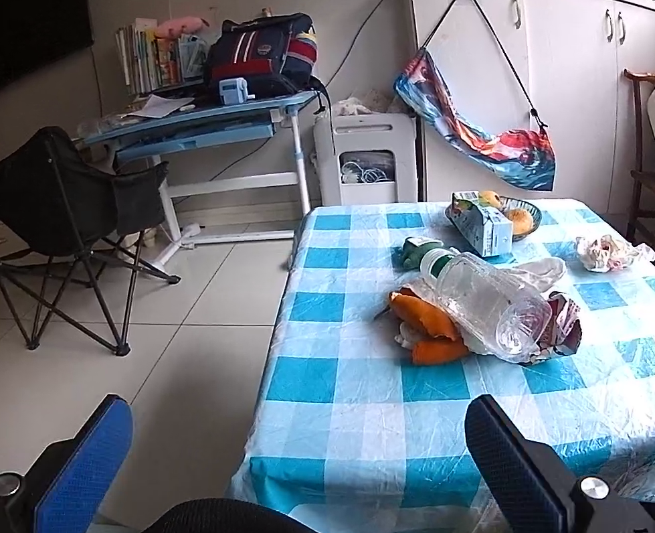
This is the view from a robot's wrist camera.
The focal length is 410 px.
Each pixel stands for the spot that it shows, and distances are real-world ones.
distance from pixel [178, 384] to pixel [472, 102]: 126 centimeters
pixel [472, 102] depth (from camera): 128 centimeters
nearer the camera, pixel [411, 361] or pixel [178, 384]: pixel [411, 361]
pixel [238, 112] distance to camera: 115 centimeters
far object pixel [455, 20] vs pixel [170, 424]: pixel [455, 20]
